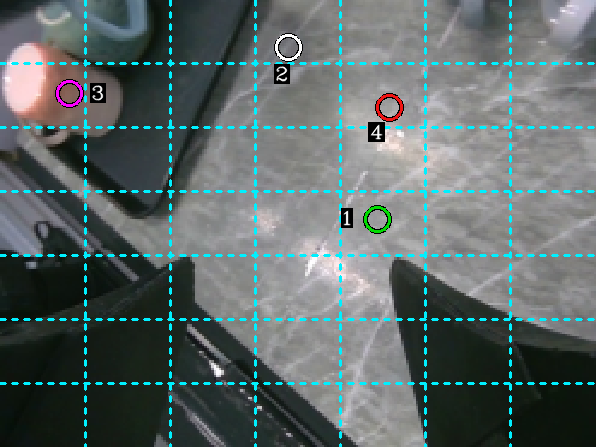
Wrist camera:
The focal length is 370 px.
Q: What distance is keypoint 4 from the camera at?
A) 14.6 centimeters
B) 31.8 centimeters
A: B
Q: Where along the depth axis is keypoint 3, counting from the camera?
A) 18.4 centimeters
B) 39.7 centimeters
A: B
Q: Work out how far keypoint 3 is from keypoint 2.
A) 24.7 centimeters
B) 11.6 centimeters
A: A
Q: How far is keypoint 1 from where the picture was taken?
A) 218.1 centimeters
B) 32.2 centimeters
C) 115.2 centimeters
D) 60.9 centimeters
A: B
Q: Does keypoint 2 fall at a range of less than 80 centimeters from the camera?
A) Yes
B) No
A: A
